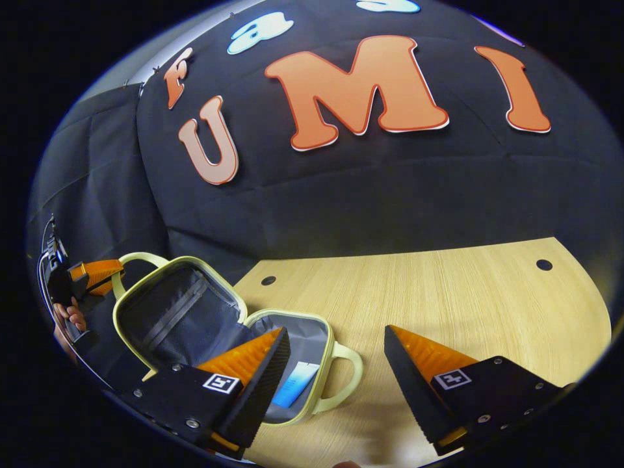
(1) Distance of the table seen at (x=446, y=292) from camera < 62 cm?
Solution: Yes.
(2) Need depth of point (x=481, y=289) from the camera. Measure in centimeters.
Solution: Approximately 33.8 cm.
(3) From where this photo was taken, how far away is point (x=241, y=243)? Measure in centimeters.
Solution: Around 77.0 cm.
